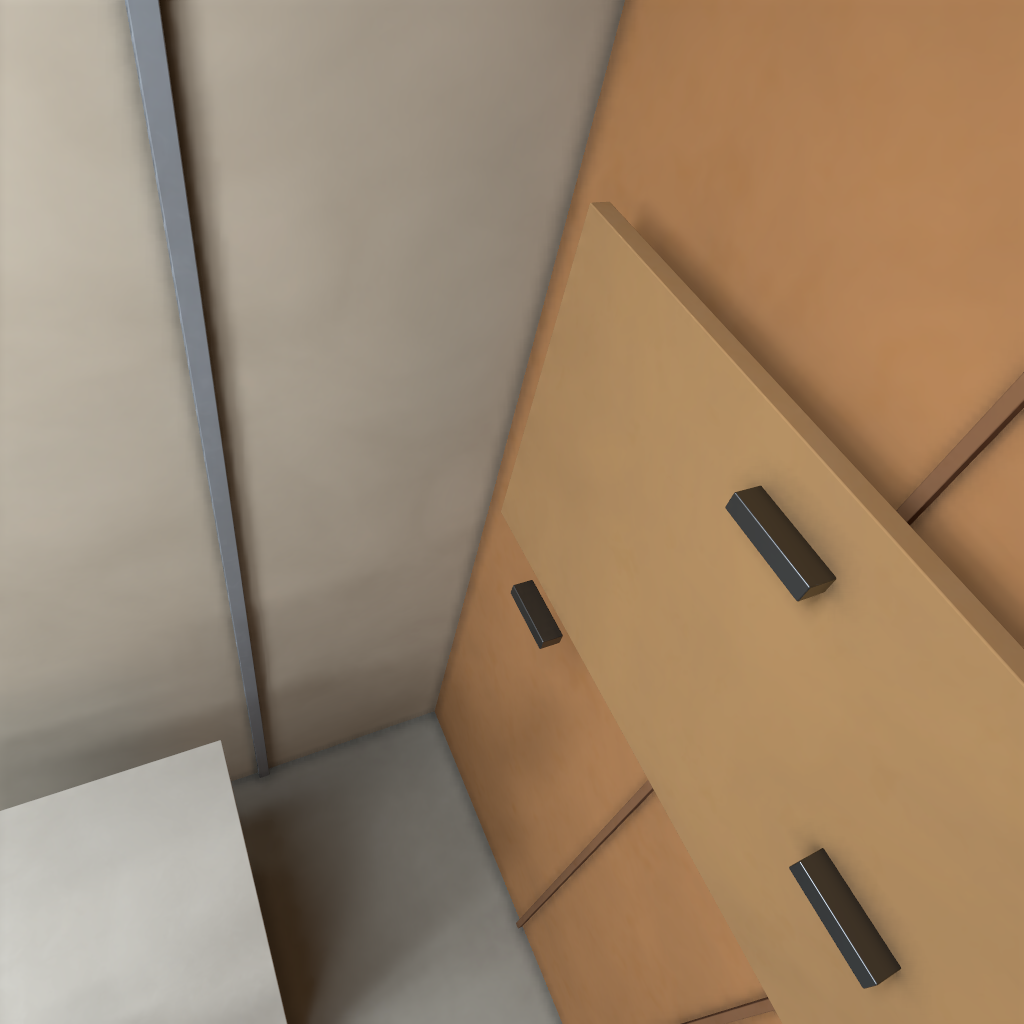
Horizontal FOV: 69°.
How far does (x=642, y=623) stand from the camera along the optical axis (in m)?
1.000

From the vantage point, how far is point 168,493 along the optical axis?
4.084ft

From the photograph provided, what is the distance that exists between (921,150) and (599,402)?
447mm

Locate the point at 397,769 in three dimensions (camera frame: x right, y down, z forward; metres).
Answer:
(-0.368, 0.827, 2.366)

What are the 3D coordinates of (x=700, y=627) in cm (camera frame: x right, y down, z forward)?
(22.7, 13.9, 88.6)

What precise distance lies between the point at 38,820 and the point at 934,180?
5.432 ft

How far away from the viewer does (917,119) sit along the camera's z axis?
643 millimetres

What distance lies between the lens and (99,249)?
2.940ft

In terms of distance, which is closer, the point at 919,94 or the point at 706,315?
the point at 919,94

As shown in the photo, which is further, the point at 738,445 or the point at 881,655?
the point at 738,445

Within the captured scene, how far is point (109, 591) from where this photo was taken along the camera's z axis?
136.7cm

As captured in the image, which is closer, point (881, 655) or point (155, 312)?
point (881, 655)

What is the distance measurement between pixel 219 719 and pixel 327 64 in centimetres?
159.9

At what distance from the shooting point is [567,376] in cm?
103.8

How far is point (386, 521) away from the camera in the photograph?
1569mm

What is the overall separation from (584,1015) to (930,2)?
209.6cm

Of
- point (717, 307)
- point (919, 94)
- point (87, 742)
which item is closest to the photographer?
point (919, 94)

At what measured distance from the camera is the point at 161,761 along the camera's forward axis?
4.761 feet

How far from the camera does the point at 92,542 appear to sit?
1256 millimetres

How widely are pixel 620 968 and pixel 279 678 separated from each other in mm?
1044

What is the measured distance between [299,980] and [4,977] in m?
0.946

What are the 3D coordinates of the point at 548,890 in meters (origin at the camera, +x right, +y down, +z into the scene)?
(0.091, 0.947, 1.843)

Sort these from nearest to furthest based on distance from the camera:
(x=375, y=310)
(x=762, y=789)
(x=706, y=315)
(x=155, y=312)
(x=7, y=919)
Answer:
(x=706, y=315) → (x=762, y=789) → (x=155, y=312) → (x=375, y=310) → (x=7, y=919)
